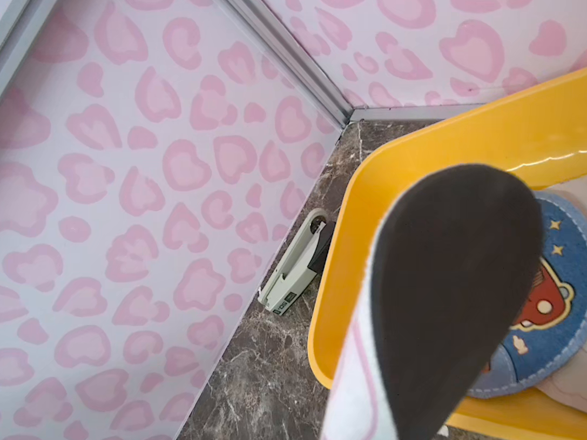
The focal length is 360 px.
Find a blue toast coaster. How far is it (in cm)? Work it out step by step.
Location: (554, 324)
Endpoints: (521, 390), (581, 213)
Apparent size = sqrt((581 - 521)**2 + (390 - 213)**2) = 187 px
True size ~ 13.6 cm
Depth = focal length * true size / apparent size = 360 * 13.6 / 187 = 26.2 cm
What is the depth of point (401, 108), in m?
0.54
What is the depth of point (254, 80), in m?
0.57
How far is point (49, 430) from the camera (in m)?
0.55
